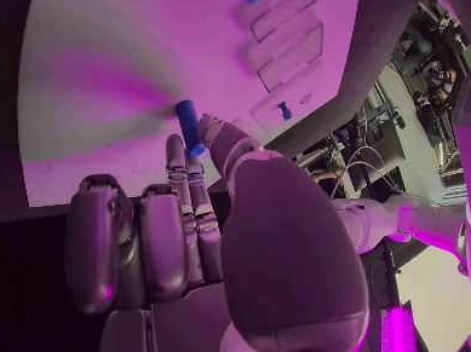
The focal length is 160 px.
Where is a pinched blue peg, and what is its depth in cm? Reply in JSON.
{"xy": [189, 128], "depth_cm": 12.6}
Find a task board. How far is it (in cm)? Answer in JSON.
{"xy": [105, 42], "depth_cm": 6.4}
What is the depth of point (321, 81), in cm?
21.6
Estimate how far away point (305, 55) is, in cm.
12.7
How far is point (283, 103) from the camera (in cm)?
21.4
